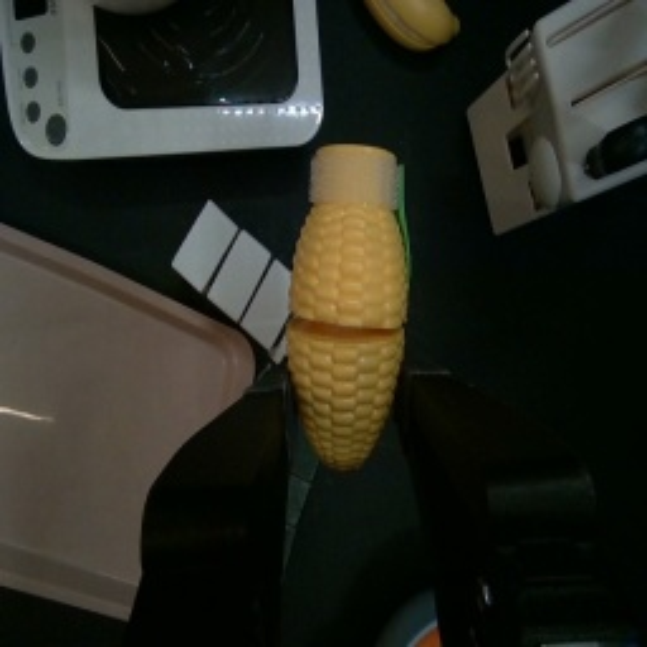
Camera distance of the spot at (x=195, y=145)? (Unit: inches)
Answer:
9.3 inches, roughly.
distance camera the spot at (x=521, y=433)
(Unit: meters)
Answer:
I'd say 0.084 meters.
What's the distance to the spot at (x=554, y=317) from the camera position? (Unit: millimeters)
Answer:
Roughly 323 millimeters.
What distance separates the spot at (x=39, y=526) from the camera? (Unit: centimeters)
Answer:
24.2 centimeters from the camera.
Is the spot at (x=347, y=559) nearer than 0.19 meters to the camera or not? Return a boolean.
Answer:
false
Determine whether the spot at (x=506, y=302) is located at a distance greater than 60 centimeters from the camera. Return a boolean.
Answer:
false
